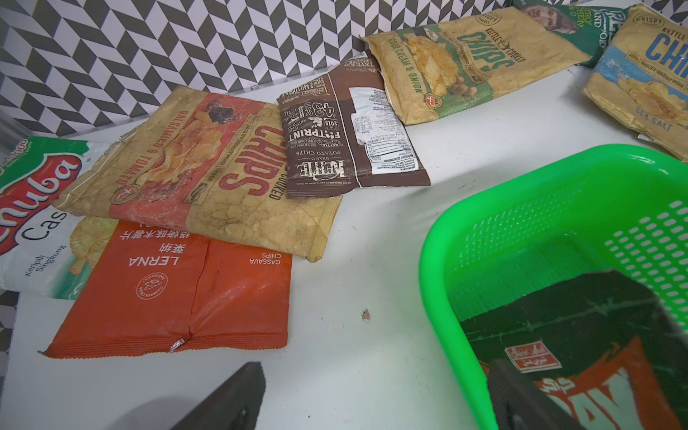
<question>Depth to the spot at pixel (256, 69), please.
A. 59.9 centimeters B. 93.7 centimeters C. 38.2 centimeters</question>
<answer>C.</answer>
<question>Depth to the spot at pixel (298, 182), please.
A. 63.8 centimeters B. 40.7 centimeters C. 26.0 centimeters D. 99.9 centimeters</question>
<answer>C.</answer>
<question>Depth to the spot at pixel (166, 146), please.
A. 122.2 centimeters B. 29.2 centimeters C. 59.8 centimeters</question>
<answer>B.</answer>
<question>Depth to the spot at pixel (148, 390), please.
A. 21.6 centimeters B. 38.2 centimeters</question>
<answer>A.</answer>
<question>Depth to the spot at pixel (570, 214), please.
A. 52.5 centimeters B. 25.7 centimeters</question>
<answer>B.</answer>
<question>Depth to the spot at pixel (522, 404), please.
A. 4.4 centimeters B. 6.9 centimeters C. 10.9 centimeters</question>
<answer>B.</answer>
